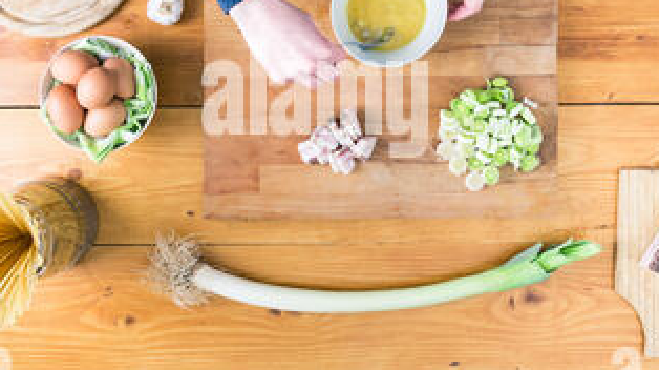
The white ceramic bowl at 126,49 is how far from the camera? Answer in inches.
41.1in.
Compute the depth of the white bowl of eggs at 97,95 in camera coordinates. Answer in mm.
1003mm.
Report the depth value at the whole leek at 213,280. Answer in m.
1.112m.
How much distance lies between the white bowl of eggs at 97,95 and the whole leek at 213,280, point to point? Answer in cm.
30.4cm.
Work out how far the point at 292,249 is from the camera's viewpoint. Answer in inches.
44.7in.
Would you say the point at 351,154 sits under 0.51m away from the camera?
No.
